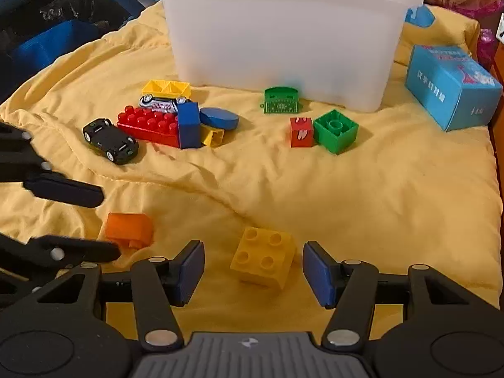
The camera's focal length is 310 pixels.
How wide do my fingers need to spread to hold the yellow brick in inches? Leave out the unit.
1.4
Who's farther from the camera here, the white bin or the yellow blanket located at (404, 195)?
white bin
